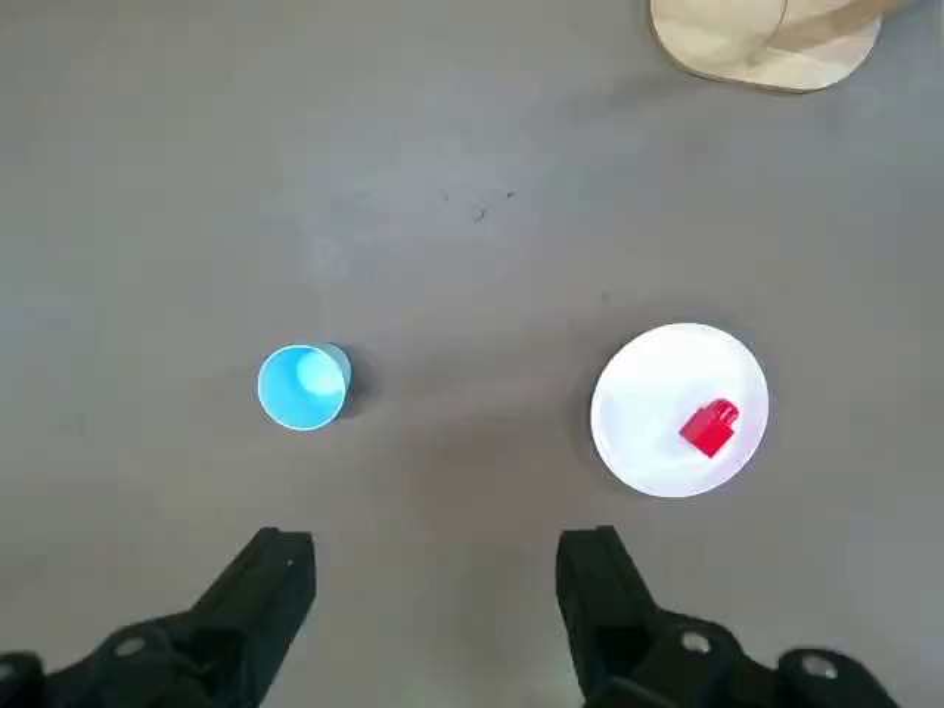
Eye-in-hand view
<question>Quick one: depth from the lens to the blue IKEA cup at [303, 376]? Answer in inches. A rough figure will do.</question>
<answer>approx. 22 inches</answer>
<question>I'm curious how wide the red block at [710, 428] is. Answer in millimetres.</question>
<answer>approx. 39 millimetres</answer>
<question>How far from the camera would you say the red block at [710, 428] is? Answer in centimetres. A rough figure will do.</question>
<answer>approx. 58 centimetres</answer>
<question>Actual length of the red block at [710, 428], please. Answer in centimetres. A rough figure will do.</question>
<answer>approx. 5 centimetres</answer>
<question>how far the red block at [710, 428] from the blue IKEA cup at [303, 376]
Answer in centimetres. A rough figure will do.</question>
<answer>approx. 41 centimetres</answer>
